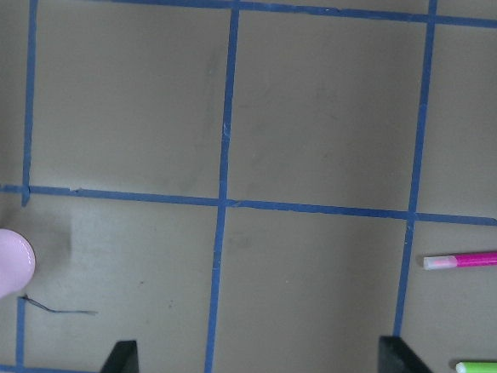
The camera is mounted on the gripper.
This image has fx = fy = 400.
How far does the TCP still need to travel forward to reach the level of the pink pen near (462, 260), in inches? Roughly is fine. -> 13 in
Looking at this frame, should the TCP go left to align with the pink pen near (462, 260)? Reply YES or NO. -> NO
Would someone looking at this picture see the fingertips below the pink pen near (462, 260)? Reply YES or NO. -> YES
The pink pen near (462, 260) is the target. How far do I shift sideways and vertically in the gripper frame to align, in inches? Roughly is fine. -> right: 11 in, down: 2 in
